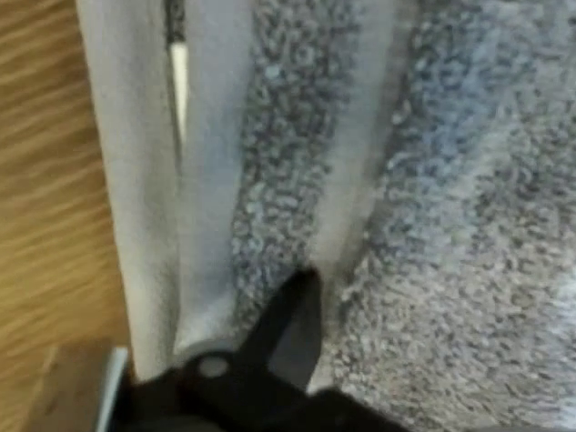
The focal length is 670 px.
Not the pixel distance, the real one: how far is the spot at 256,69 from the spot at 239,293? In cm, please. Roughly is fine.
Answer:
5 centimeters.
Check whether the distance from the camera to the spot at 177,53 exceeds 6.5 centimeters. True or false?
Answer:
True.
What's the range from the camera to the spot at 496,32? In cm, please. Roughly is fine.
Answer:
13 centimeters.
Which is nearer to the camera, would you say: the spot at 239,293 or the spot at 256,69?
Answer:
The spot at 256,69.
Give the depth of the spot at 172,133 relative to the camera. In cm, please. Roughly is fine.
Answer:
13 centimeters.
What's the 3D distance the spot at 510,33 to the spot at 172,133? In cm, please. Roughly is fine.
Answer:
7 centimeters.
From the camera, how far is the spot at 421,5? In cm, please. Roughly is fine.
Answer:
12 centimeters.
